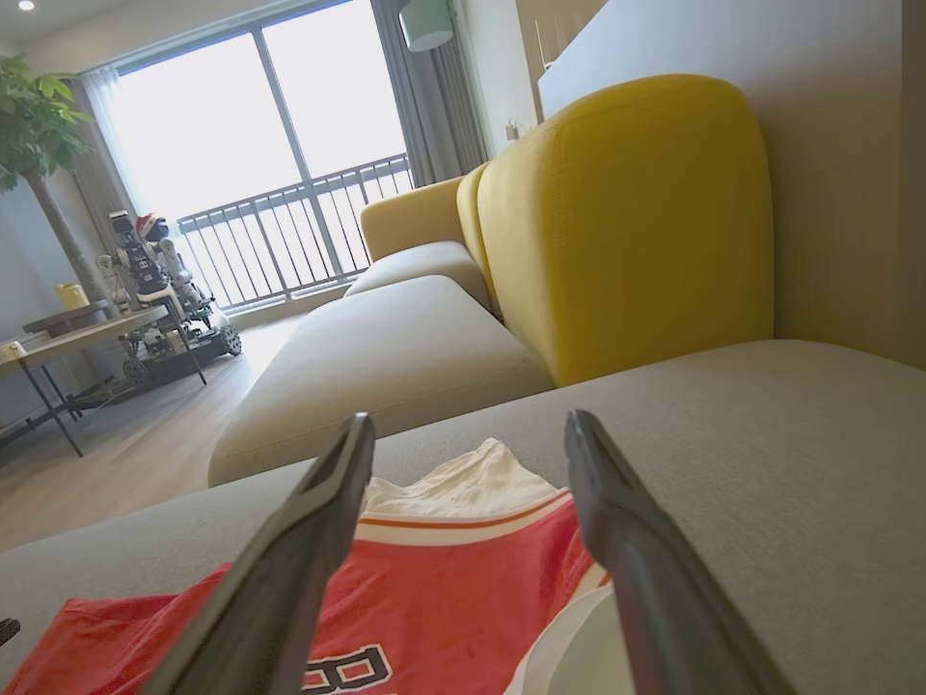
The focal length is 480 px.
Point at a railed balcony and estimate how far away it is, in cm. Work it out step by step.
Pixel: (297, 232)
Opposite edges: (288, 186), (317, 285)
Size in pixels = sqrt((317 - 288)^2 + (285 - 186)^2) = 103 px
True size ≈ 71.5 cm
Depth = focal length * true size / size in pixels = 480 * 71.5 / 103 = 333.2 cm
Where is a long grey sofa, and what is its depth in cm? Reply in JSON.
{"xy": [808, 462], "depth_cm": 31.2}
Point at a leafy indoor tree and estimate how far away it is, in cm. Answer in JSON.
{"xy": [7, 125], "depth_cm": 226.8}
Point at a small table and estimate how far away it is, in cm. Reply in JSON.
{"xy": [78, 337], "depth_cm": 195.0}
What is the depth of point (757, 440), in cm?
34.8
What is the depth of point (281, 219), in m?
3.39
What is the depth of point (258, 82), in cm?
310.5
